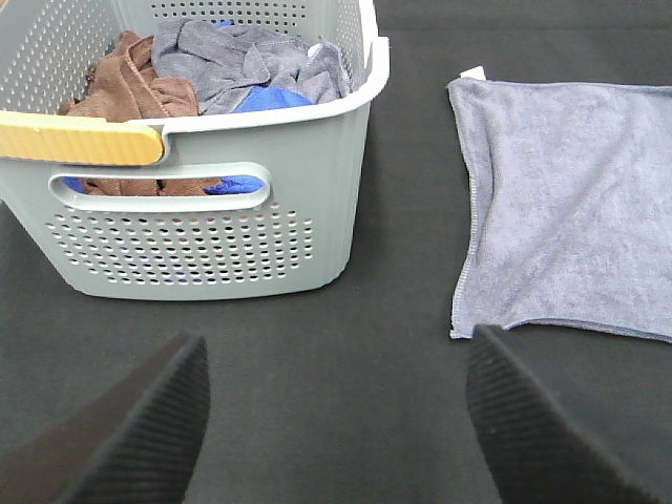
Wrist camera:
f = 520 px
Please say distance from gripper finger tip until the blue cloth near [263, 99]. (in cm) 39.1cm
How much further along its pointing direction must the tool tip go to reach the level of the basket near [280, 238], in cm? 22.3cm
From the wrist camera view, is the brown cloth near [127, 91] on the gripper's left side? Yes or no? yes
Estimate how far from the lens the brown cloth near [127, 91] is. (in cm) 46.1cm
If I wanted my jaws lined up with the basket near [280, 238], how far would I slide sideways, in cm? 3.3cm to the left
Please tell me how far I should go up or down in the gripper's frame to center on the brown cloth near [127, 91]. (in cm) 2.2cm up
